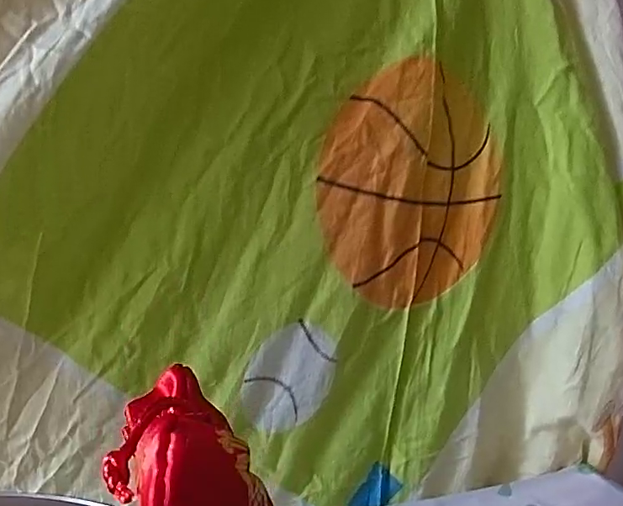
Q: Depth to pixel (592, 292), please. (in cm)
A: Around 34.5 cm.
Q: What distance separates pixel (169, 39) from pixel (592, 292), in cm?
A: About 32.3 cm, straight-line.
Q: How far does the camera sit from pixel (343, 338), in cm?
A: Roughly 31.9 cm from the viewpoint.
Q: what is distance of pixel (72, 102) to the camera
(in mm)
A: I'd say 250 mm.
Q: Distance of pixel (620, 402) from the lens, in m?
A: 0.355 m.
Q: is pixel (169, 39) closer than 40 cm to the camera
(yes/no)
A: Yes.
